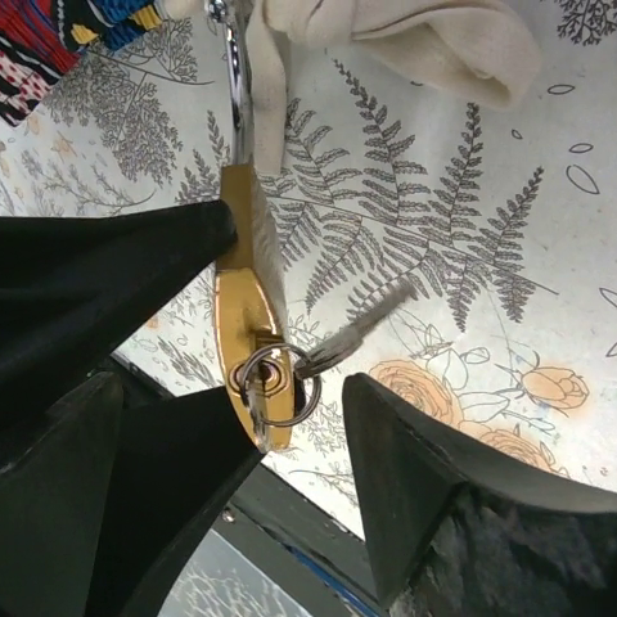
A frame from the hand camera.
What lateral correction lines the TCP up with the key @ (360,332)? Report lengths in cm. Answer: Right 4.9 cm.
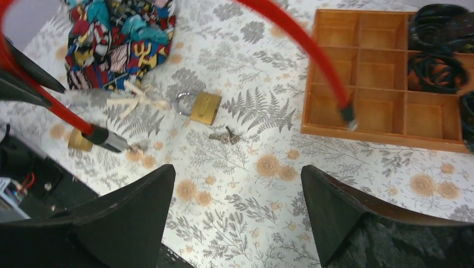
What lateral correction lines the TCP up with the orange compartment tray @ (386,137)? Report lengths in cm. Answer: Right 25.8 cm.
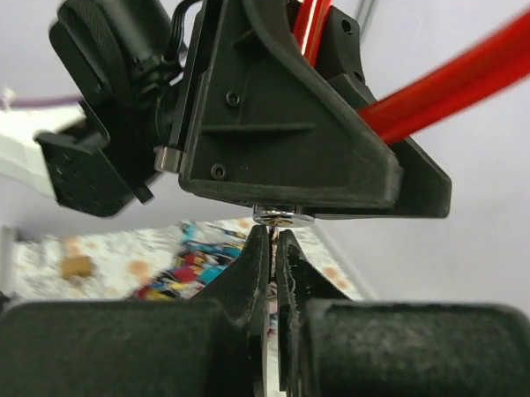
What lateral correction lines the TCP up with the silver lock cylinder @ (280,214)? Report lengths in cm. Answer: Right 0.2 cm.
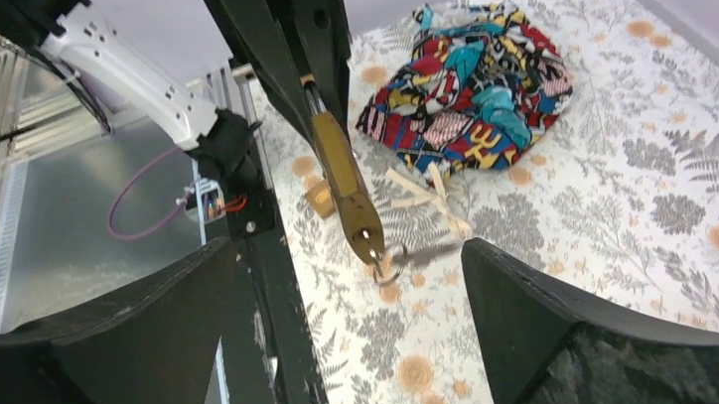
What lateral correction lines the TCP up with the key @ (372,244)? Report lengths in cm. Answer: Right 1.1 cm.
